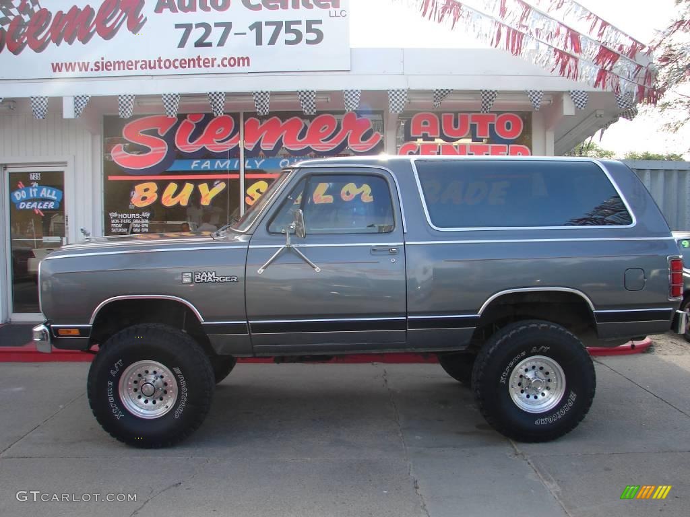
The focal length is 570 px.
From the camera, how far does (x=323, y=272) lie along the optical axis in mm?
4309

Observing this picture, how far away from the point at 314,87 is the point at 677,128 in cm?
923

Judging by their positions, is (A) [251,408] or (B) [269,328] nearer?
(B) [269,328]

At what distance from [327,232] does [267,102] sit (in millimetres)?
3979

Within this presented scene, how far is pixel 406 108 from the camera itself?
8.62m

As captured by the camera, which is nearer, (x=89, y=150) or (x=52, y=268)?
(x=52, y=268)

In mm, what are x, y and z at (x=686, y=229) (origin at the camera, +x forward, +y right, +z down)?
(10344, 6210, -520)

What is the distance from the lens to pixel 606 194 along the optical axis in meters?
4.66

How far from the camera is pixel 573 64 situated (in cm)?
759

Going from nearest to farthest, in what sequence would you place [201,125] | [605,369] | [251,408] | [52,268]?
1. [52,268]
2. [251,408]
3. [605,369]
4. [201,125]

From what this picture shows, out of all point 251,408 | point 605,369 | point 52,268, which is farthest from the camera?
point 605,369

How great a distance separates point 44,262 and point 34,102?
4522mm

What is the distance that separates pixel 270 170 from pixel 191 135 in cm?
133

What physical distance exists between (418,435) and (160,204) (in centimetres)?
580

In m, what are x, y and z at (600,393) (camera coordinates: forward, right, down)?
(5.90, 2.65, 1.40)

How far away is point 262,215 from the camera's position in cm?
447

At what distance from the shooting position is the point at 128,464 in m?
4.21

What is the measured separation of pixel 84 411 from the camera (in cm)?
543

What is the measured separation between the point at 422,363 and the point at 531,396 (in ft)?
9.16

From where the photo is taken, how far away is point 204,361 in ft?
14.4

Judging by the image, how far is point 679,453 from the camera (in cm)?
436

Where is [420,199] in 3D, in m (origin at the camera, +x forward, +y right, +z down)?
(4.54, 0.60, -0.47)

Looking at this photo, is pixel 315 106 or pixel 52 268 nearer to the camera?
pixel 52 268
